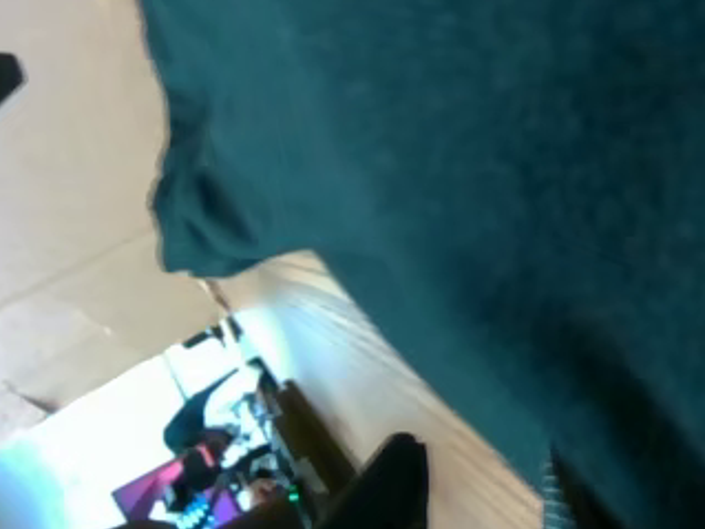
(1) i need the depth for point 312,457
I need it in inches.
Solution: 18.6 inches.
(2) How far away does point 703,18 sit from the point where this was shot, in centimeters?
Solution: 5.7 centimeters.
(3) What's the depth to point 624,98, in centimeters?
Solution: 6.8 centimeters.
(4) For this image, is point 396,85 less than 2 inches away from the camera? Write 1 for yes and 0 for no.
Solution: 0
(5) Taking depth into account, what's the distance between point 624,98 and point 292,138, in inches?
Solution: 3.4 inches.
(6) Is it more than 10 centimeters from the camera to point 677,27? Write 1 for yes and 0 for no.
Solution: 0
